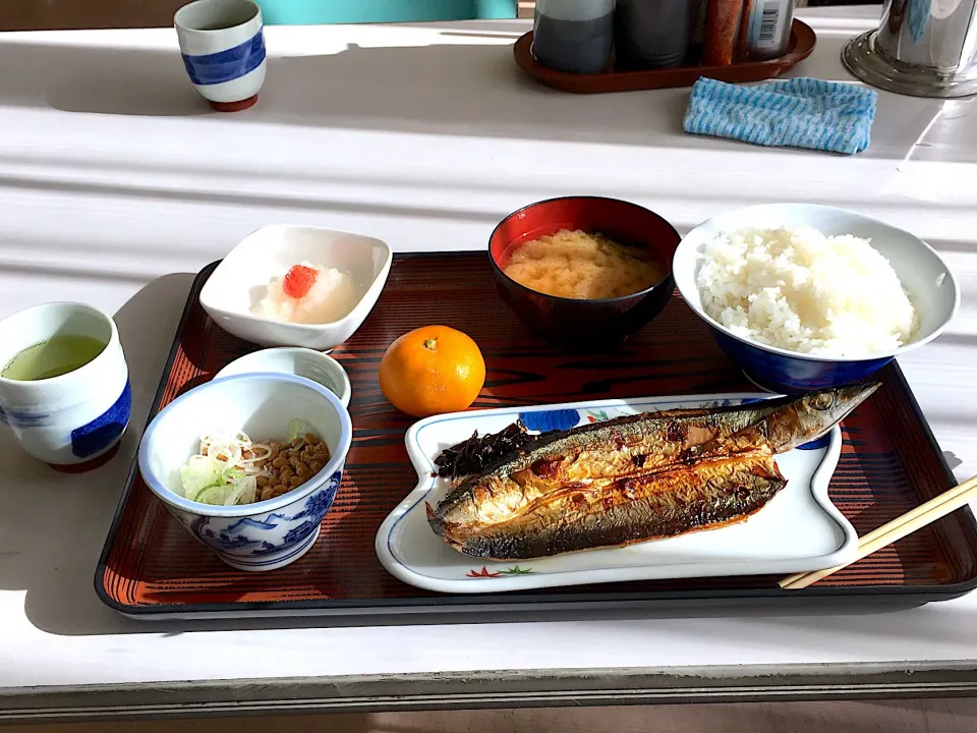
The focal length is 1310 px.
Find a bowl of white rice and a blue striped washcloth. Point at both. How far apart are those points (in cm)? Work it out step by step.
Bowl of white rice: at (813, 291), depth ≈ 77.4 cm
Blue striped washcloth: at (785, 113), depth ≈ 102.4 cm
Gap in the image plane ≈ 15.8 cm
Depth gap = 102.4 − 77.4 = 25.0 cm
Distance = √(gap in the image plane² + depth gap²) = √(15.8² + 25.0²) = 29.6 cm
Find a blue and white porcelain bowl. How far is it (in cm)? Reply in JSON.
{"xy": [829, 222], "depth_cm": 83.6}
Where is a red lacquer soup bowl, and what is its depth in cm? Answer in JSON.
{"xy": [574, 311], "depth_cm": 78.5}
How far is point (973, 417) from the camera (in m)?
0.792
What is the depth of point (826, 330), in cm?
76.5
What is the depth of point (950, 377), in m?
0.817
